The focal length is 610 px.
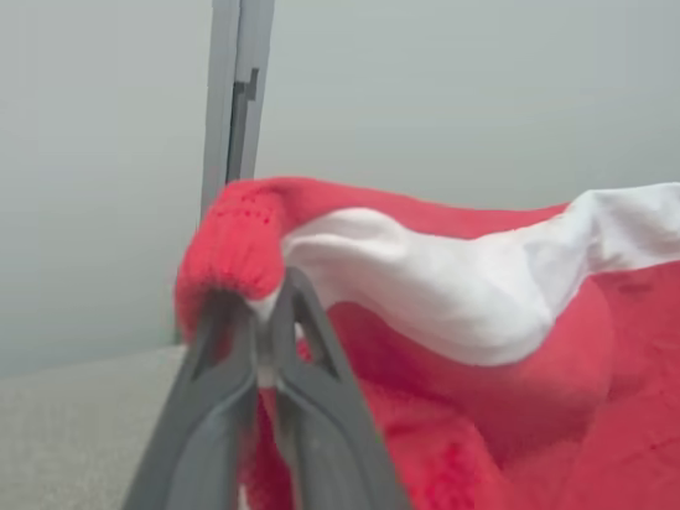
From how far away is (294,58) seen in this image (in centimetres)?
65.6

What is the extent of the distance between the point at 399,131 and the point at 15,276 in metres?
0.480

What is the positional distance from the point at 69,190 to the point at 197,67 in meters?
0.178

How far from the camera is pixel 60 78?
1.738ft

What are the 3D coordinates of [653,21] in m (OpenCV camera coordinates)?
(0.452, -0.340, 0.914)

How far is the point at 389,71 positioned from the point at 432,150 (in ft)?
0.457

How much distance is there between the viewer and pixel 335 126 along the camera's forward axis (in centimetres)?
72.4

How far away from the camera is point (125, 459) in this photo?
0.316 meters

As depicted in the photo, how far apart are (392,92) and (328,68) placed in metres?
0.096

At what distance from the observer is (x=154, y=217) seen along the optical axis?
645mm

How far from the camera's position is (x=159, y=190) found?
634mm

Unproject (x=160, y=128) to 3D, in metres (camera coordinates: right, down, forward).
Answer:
(-0.184, -0.131, 0.604)

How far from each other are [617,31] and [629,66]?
0.072 meters

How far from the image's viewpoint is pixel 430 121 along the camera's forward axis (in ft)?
2.612

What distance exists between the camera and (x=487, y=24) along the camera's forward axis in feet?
2.508

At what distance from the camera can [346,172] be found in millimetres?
750

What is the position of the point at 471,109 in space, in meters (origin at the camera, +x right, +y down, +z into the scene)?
(0.171, -0.193, 0.821)
